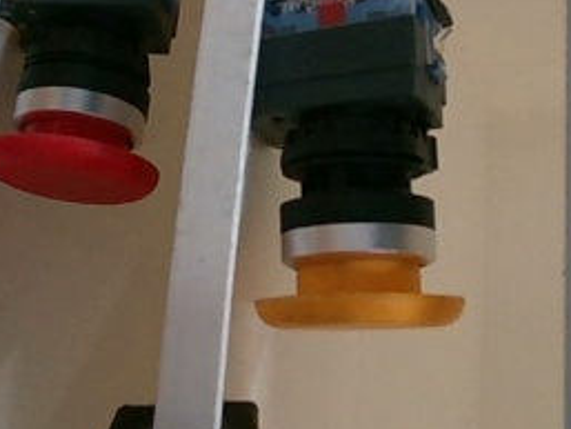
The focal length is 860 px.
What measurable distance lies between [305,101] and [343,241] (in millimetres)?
26

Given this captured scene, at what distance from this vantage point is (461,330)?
0.785ft

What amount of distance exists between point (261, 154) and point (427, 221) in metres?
0.034

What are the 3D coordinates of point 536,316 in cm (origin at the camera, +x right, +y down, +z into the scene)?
(6.7, 2.7, 24.0)

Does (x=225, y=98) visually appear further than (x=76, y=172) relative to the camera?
No

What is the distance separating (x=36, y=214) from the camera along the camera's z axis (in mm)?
196

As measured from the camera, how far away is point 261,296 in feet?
0.575

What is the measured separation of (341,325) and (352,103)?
39 mm

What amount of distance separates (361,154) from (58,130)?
66 millimetres

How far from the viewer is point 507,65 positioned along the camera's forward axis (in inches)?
8.67

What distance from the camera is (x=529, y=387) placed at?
9.54 inches

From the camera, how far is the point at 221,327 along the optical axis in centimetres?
14.2

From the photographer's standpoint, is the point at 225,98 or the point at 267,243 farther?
the point at 267,243

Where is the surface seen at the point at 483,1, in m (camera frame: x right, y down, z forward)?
(0.049, -0.053, 0.213)

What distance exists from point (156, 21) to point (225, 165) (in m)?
0.055

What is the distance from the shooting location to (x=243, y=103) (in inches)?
5.79

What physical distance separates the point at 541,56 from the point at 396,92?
83 mm

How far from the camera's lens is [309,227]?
0.515ft

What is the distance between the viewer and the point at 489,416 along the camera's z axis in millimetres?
242

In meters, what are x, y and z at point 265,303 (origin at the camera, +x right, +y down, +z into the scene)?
(-0.004, 0.016, 0.160)
